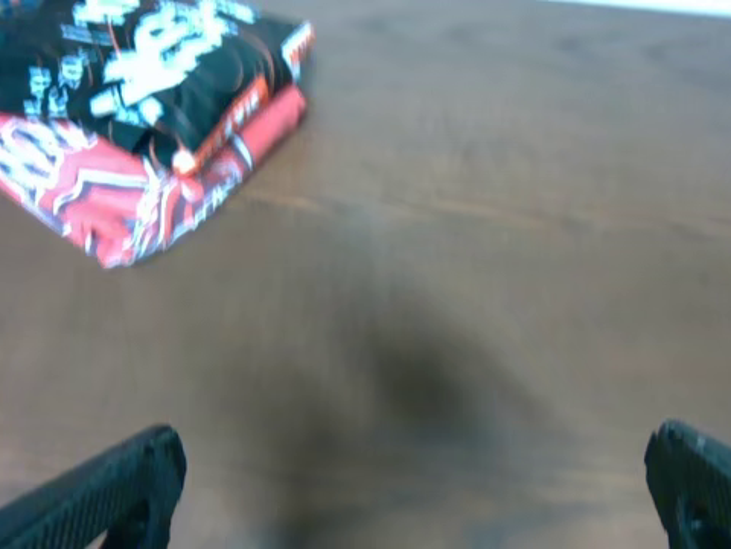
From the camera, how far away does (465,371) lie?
0.277m

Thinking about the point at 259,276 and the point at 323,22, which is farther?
the point at 323,22

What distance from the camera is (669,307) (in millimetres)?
299

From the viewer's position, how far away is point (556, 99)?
1.373ft

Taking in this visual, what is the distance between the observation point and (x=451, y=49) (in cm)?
46.1

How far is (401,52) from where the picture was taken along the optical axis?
456 millimetres

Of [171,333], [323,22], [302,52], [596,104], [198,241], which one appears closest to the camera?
[171,333]

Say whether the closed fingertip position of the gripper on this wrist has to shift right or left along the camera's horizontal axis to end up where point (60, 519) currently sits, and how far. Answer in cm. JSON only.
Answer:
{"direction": "left", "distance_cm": 4.9}

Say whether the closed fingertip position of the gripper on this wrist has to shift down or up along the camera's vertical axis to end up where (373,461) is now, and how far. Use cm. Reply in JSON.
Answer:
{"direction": "down", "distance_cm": 6.0}

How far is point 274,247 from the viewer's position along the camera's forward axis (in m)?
0.328

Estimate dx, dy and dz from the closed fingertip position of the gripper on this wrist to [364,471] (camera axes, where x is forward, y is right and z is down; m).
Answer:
(0.152, -0.009, 0.064)

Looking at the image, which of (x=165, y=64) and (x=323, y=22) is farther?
(x=323, y=22)

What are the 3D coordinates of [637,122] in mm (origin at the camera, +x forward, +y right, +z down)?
(403, 235, -131)

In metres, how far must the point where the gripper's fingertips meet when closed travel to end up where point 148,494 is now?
0.047

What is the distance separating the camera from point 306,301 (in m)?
0.304

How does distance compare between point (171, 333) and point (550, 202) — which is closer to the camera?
point (171, 333)

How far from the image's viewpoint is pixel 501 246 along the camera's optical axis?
0.327 m

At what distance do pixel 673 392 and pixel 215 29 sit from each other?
365 mm

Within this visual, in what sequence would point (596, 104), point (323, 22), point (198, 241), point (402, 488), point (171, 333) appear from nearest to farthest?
point (402, 488) → point (171, 333) → point (198, 241) → point (596, 104) → point (323, 22)

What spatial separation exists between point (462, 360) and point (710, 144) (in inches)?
12.03

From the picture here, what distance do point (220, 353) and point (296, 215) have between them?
0.351 ft

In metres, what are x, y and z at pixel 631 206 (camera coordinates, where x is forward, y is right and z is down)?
(0.348, 0.197, -0.050)

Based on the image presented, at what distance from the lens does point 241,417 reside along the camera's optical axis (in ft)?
0.867

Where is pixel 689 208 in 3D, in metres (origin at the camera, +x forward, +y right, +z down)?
(0.347, 0.243, -0.050)

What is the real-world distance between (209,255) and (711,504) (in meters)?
0.299

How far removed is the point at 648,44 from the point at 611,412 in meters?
0.404

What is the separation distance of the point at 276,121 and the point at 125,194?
0.113 metres
